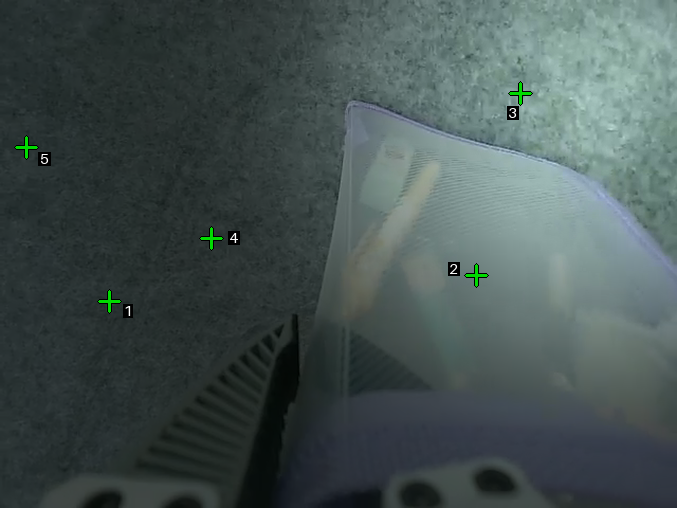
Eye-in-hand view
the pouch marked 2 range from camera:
9.4 in
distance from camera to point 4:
9.6 in
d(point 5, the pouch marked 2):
8.9 in
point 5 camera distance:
8.9 in
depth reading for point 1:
9.5 in
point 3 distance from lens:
10.2 in
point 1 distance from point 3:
9.5 in
